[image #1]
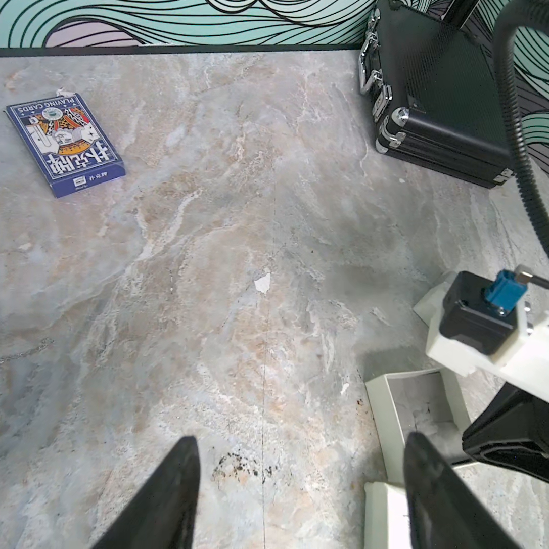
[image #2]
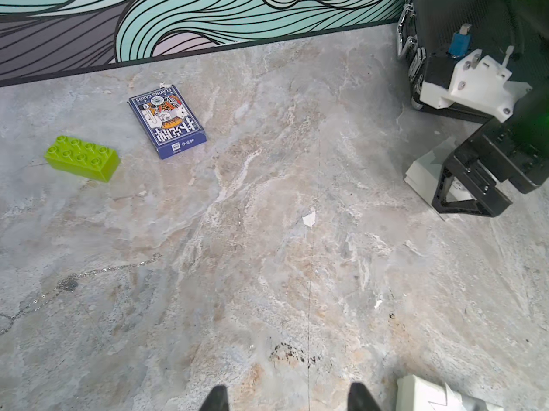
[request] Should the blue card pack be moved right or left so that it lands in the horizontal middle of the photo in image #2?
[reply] Right.
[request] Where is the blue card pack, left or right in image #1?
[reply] Left.
